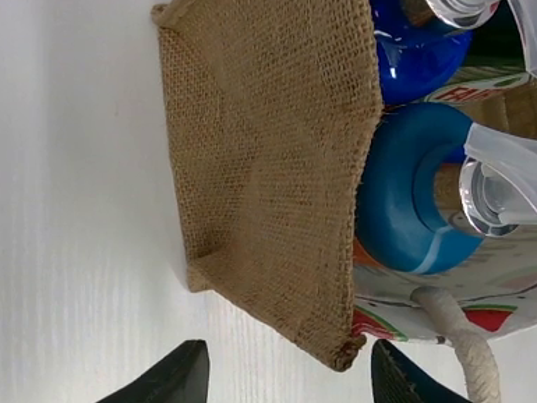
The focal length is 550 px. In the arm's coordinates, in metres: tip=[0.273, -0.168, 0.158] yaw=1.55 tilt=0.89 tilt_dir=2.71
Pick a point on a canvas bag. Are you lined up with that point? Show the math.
Canvas bag: at (269, 60)
Spot straight below the gripper: (165, 302)
Gap right in the image ~ 0.014 m
Gap up in the image ~ 0.092 m
Image right, in the arm's axes = (cos(yaw), sin(yaw)) = (cos(1.55), sin(1.55)) = (0.021, 1.000)
Image up, in the arm's axes = (-sin(yaw), cos(yaw)) = (-1.000, 0.021)
Move = gap right * image right + gap up * image up = 0.014 * (0.021, 1.000) + 0.092 * (-1.000, 0.021) = (-0.092, 0.016) m
Goal = tip + move = (0.273, -0.168) + (-0.092, 0.016) = (0.181, -0.152) m
Length of the move = sqrt((-0.092)**2 + 0.016**2) = 0.093 m
Lined up (within 0.02 m)? 0.093 >= 0.02, so no
